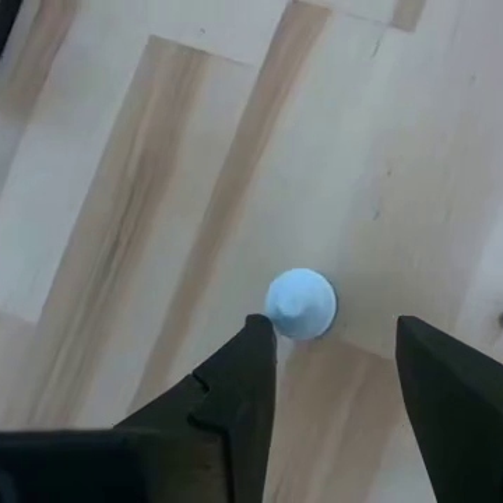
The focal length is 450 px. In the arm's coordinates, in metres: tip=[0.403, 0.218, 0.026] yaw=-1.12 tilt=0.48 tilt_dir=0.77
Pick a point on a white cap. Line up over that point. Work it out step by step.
White cap: pixel (299, 303)
Spot straight below the gripper: (344, 324)
Error right in the image ≈ -0.011 m
Error up in the image ≈ 0.007 m
Image right, in the arm's axes = (cos(yaw), sin(yaw)) = (cos(-1.12), sin(-1.12)) = (0.436, -0.900)
Image up, in the arm's axes = (-sin(yaw), cos(yaw)) = (0.900, 0.436)
Move = error right × image right + error up × image up = -0.011 × (0.436, -0.900) + 0.007 × (0.900, 0.436) = (0.002, 0.013) m
Target = tip + move = (0.403, 0.218) + (0.002, 0.013) = (0.405, 0.231) m
Distance to move = √(0.002² + 0.013²) = 0.013 m
Lined up to begin with (within 0.02 m)? 0.013 < 0.02, so yes
